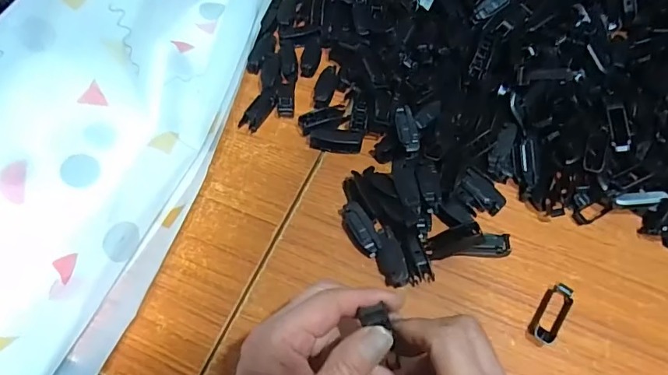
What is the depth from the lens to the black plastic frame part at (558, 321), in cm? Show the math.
Edges: (566, 285), (537, 341)
True size across the line of sight ≈ 5.1 cm
Size in pixels = √((566 − 537)² + (341 − 285)²) = 63 px
Focal length ≈ 470 px
Distance from the camera = focal length × true size ÷ size in pixels = 470 × 5.1 ÷ 63 = 38.0 cm
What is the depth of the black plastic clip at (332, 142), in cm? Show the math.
Edges: (308, 138), (362, 143)
True size across the line of sight ≈ 5.1 cm
Size in pixels = √((362 − 308)² + (143 − 138)²) = 54 px
Distance from the camera = focal length × true size ÷ size in pixels = 470 × 5.1 ÷ 54 = 44.4 cm
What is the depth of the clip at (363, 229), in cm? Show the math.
Edges: (343, 205), (377, 252)
True size across the line of sight ≈ 4.9 cm
Size in pixels = √((377 − 343)² + (252 − 205)²) = 58 px
Distance from the camera = focal length × true size ÷ size in pixels = 470 × 4.9 ÷ 58 = 39.7 cm
